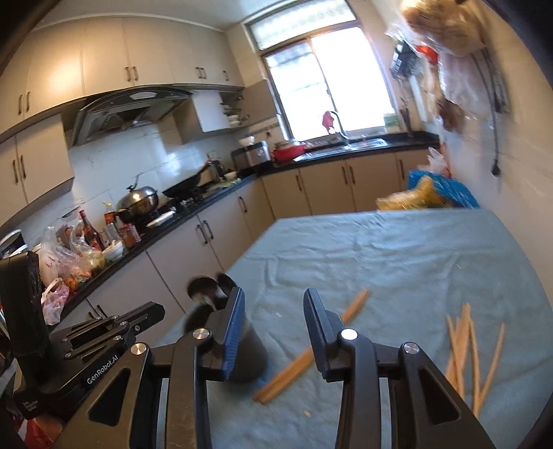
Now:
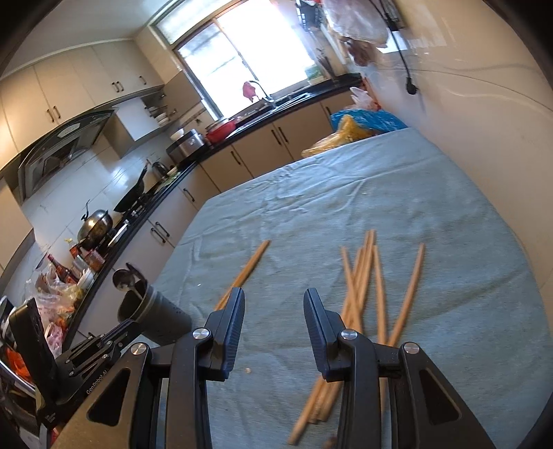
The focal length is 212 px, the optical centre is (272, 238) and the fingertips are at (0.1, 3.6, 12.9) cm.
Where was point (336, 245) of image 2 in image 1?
[438, 312]
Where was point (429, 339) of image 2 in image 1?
[501, 400]
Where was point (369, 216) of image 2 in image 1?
[464, 290]
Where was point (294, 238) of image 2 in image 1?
[397, 294]
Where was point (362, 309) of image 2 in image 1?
[463, 372]
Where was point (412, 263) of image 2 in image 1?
[495, 339]
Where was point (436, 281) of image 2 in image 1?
[509, 356]
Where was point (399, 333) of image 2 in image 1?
[486, 395]
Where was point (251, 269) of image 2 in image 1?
[352, 316]
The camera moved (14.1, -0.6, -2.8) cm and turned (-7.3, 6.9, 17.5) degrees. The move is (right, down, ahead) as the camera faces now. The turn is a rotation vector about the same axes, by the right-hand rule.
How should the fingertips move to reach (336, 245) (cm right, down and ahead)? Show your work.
In image 1: (438, 312)
Lens distortion: too large to triangulate
Depth ≈ 28.7 cm
Right of the camera ≈ 9.0 cm
Down from the camera ≈ 1.0 cm
From the fingertips = (right, down, depth) - fingertips = (9.0, 1.0, 28.7) - (0.1, 3.6, 12.9) = (8.9, -2.6, 15.8) cm
Is that point where the fingertips would close? no
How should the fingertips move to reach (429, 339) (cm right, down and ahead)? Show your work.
In image 1: (501, 400)
Lens distortion: too large to triangulate
Depth ≈ 13.7 cm
Right of the camera ≈ 14.3 cm
Down from the camera ≈ 9.2 cm
From the fingertips = (right, down, depth) - fingertips = (14.3, 9.2, 13.7) - (0.1, 3.6, 12.9) = (14.2, 5.6, 0.8) cm
Is that point where the fingertips would close? no
